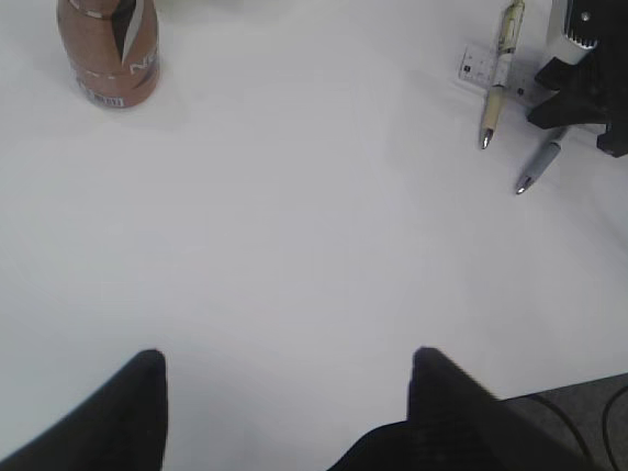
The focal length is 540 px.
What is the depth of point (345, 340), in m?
0.403
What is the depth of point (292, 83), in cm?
42.5
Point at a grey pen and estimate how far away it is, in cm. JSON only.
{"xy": [537, 167], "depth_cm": 45.8}
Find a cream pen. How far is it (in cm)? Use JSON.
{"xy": [498, 82], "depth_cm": 46.2}
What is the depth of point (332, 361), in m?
0.399
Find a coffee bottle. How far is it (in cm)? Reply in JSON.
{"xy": [109, 49], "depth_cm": 31.0}
